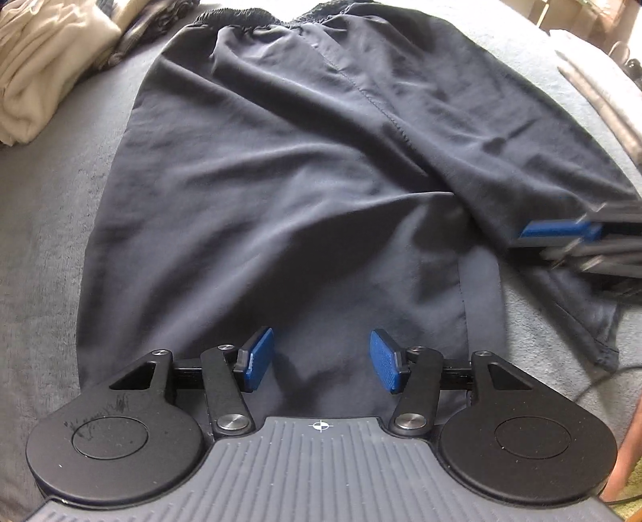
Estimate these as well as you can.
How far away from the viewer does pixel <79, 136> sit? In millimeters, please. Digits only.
208
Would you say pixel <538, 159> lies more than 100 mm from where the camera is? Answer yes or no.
Yes.
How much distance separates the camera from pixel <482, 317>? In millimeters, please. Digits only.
161
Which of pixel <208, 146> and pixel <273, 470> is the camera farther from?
pixel <208, 146>
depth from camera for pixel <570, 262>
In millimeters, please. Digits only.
167
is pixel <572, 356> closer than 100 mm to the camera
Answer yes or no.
No.
